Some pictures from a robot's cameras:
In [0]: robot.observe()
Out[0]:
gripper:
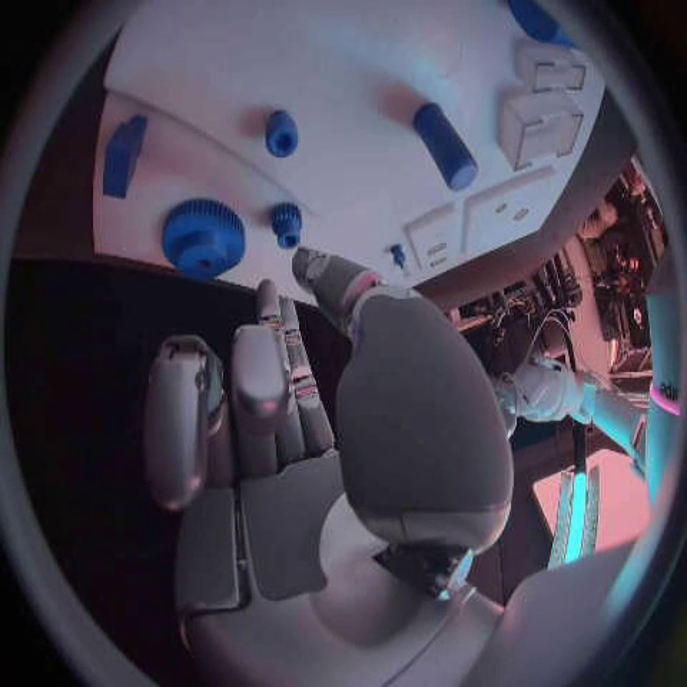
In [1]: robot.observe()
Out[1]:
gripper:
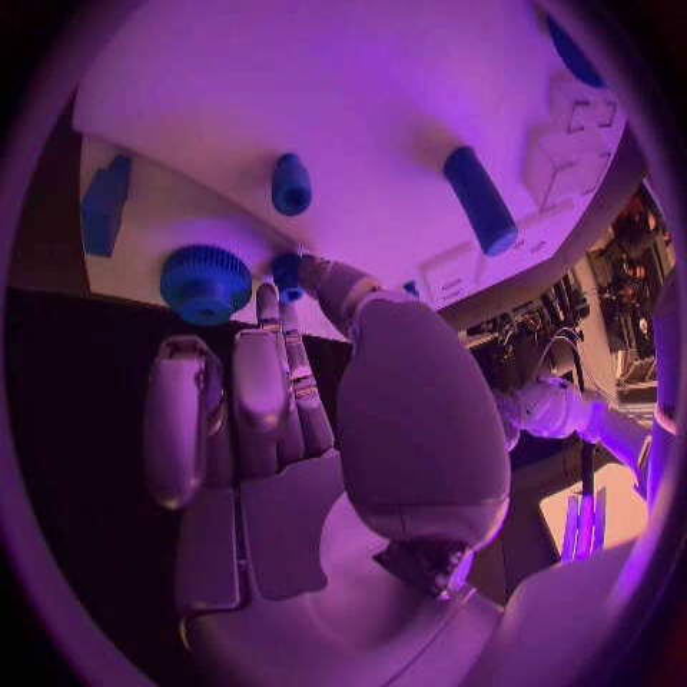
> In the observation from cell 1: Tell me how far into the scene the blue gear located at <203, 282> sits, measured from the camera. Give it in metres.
Around 0.093 m.
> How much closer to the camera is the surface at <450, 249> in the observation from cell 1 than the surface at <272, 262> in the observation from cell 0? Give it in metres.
0.027 m.
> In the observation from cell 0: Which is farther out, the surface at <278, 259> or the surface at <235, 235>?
The surface at <278, 259>.
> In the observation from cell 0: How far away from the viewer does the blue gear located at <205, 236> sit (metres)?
Around 0.098 m.
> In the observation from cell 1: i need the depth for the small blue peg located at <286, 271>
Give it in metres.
Around 0.111 m.
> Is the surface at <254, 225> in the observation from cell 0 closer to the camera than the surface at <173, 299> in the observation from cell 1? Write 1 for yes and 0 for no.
0
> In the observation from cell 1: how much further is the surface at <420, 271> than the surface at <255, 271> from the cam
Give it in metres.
Around 0.050 m.
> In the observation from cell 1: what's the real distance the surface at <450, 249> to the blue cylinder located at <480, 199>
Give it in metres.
Around 0.100 m.
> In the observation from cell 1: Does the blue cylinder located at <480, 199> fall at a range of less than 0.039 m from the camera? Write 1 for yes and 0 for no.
0
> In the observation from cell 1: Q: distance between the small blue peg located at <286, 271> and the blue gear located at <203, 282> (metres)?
Around 0.050 m.
